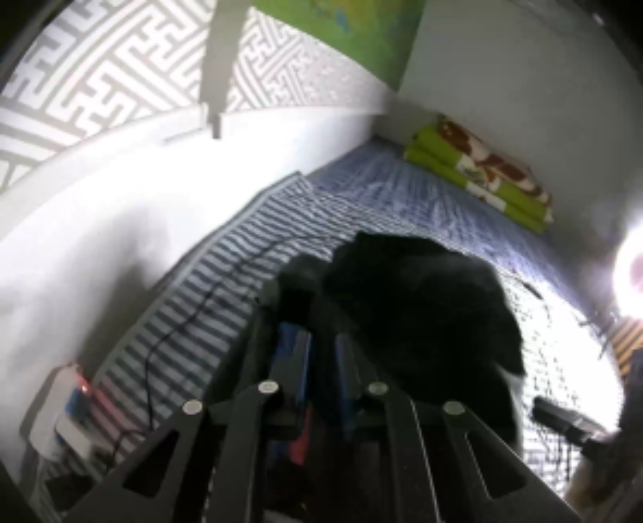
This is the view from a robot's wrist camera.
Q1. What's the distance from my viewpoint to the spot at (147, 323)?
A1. 0.293 meters

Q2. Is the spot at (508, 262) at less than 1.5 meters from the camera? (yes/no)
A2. yes

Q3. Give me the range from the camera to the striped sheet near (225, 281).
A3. 0.372 meters

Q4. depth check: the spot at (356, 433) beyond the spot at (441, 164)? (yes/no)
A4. no

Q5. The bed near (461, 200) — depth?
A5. 0.976 meters

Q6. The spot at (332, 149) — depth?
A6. 0.832 meters

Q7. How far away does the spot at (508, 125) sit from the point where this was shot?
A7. 0.980 meters

